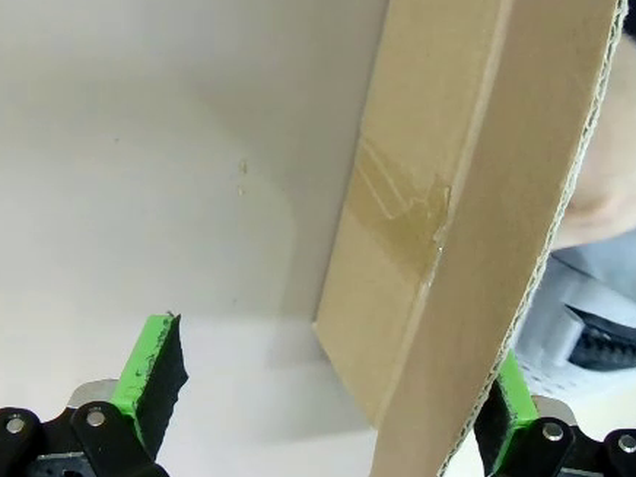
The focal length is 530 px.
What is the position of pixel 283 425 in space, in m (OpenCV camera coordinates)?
(-0.026, 0.152, 0.412)

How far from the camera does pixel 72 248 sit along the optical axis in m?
0.280

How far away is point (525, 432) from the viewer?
103mm

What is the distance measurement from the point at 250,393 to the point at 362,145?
0.201 metres

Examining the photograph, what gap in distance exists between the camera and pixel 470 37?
198 millimetres

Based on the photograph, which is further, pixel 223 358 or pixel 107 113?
pixel 223 358

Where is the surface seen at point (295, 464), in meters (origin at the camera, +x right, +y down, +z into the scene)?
(-0.018, 0.203, 0.447)

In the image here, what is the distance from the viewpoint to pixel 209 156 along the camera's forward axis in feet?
0.936

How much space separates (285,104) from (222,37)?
5.2cm

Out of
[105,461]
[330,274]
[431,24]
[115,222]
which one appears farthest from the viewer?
[330,274]

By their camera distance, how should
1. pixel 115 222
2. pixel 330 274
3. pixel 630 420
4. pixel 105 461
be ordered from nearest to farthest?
1. pixel 105 461
2. pixel 115 222
3. pixel 330 274
4. pixel 630 420

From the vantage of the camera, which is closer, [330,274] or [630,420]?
[330,274]

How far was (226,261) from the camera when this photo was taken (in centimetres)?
32.1

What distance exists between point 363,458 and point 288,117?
34.2 cm

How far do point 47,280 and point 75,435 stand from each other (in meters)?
0.223

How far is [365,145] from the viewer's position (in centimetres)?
30.0

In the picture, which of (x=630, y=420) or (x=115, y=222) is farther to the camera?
(x=630, y=420)

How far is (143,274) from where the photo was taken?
305mm

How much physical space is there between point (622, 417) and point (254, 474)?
60.7 cm

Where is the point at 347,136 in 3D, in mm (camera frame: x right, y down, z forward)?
(18, -60, 309)

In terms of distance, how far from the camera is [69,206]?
0.880 feet

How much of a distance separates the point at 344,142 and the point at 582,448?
0.791ft

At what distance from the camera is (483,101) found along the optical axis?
0.190 metres
